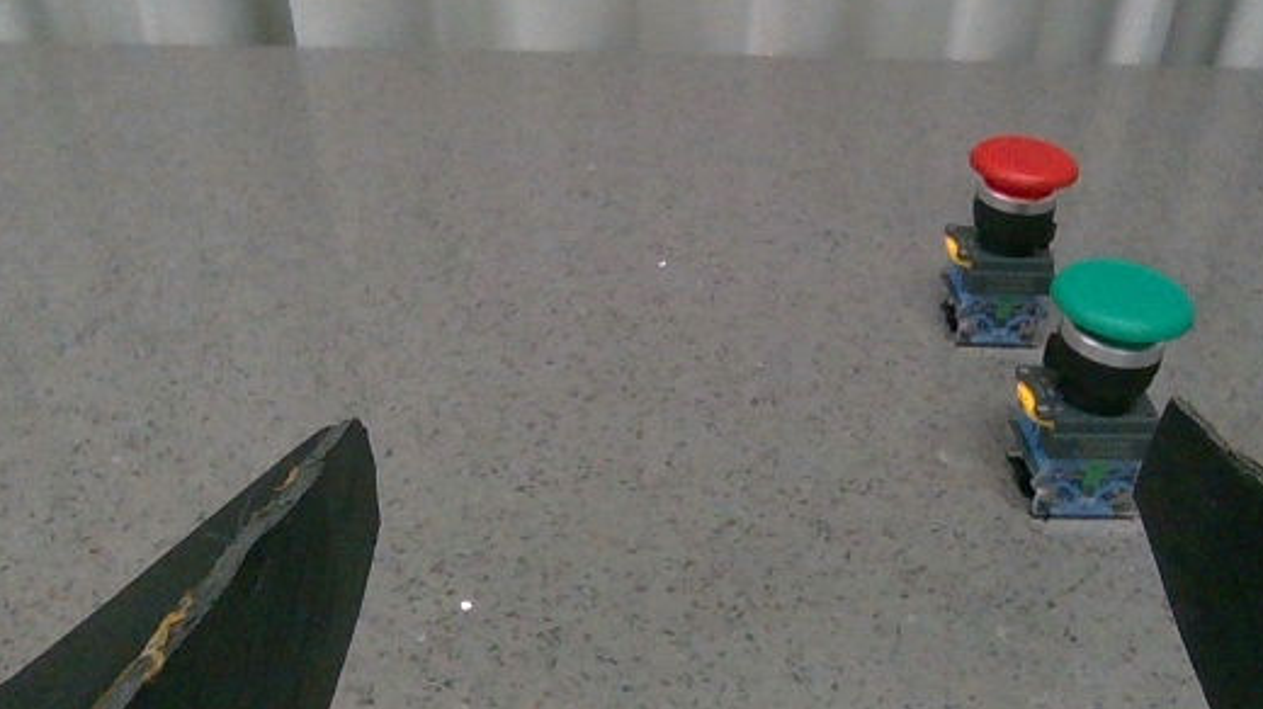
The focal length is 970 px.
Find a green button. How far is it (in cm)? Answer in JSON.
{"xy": [1118, 299], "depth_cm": 26.6}
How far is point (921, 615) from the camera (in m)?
0.265
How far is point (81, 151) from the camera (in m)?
0.516
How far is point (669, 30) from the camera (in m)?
0.693
